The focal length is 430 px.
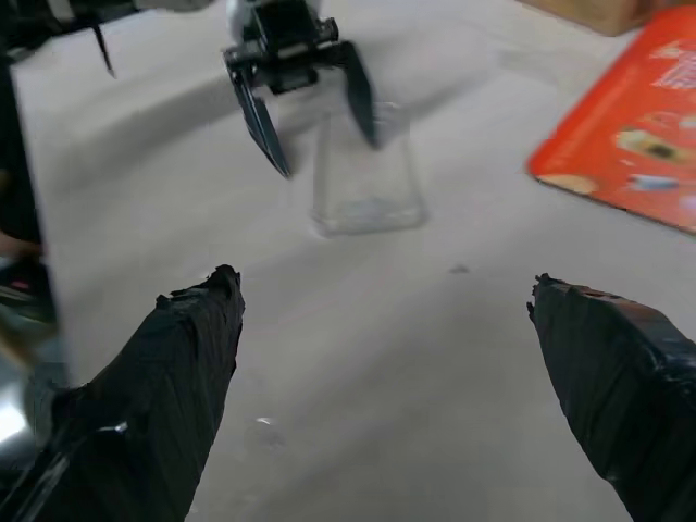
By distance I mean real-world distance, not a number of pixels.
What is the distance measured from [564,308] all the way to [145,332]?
0.258 feet

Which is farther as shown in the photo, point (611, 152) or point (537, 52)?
point (537, 52)

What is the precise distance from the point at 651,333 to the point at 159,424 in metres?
0.076

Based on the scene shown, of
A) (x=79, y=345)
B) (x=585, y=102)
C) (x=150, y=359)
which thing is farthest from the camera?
(x=585, y=102)

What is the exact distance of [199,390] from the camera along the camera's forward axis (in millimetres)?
73

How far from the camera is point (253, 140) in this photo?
0.301 m

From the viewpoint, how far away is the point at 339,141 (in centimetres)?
28.7

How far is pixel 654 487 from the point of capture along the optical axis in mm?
62

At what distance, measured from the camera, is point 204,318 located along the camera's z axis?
7.8 cm

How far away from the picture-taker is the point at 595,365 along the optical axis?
7.4 cm

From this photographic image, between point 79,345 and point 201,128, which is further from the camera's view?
point 201,128

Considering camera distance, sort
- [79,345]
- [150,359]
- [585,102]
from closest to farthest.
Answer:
[150,359] → [79,345] → [585,102]

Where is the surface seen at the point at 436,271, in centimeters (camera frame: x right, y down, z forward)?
(4.5, 0.5, 20.4)

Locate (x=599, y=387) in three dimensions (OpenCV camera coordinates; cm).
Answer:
(4.4, 2.2, 7.3)

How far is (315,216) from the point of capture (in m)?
0.245

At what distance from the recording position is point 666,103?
0.250 meters

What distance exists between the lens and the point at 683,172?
214mm

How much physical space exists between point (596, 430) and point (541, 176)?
188 millimetres

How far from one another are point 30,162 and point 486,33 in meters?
0.380

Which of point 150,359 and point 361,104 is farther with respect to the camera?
point 361,104

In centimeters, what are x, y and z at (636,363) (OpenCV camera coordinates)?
(4.4, 1.6, 6.4)

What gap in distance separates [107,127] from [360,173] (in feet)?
0.741

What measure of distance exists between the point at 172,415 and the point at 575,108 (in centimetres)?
29.1
